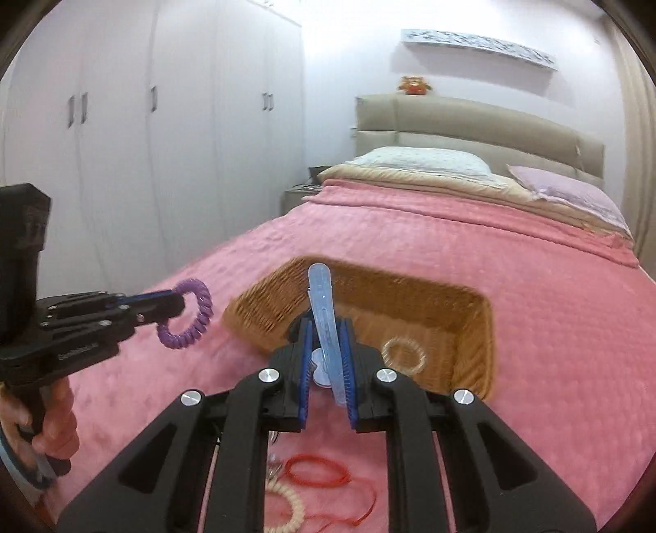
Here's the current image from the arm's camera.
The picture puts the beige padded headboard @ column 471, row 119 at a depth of 1189 mm.
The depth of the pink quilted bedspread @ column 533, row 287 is 395 mm.
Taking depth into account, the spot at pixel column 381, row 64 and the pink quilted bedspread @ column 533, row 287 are 1841 mm apart.
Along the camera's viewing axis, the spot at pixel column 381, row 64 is 1405 mm out.
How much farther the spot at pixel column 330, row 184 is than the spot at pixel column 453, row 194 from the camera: 184 mm.
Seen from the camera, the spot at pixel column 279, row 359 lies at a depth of 90 mm.
